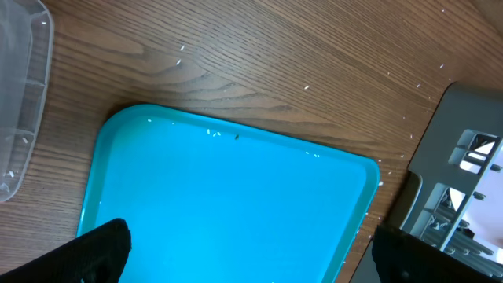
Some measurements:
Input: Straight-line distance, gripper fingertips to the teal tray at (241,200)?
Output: ~25.2 cm.
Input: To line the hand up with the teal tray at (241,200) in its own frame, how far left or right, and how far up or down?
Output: Left by 1.5 cm, down by 14.8 cm.
